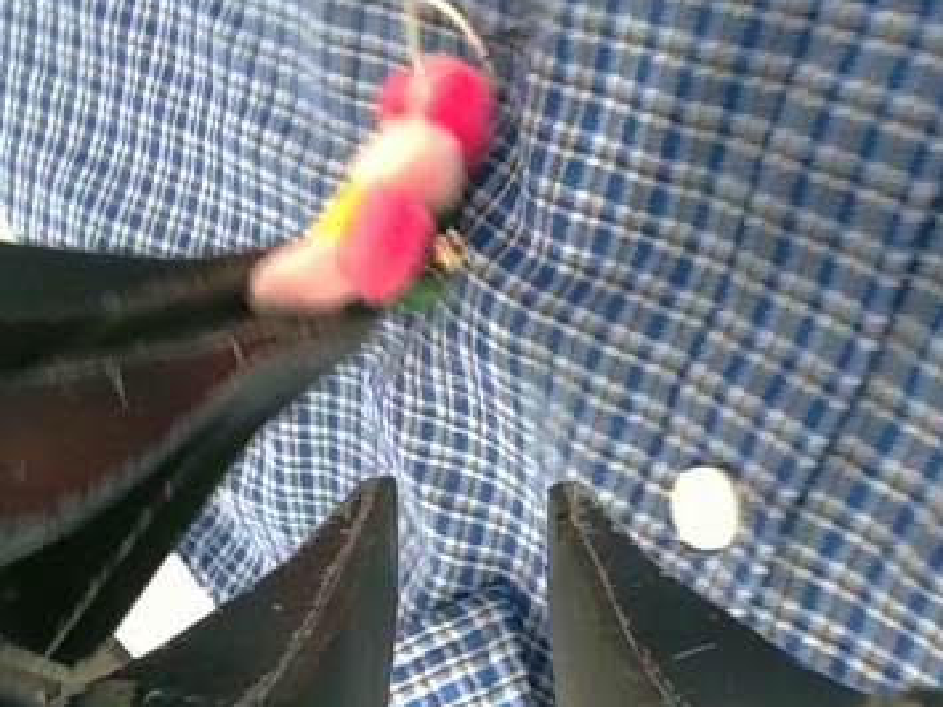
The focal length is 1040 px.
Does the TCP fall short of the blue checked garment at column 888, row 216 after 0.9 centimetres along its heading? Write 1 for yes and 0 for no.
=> 1
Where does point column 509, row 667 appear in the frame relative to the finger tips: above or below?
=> below
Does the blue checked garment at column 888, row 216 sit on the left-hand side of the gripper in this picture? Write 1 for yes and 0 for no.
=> 0
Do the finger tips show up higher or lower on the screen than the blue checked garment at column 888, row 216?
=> lower
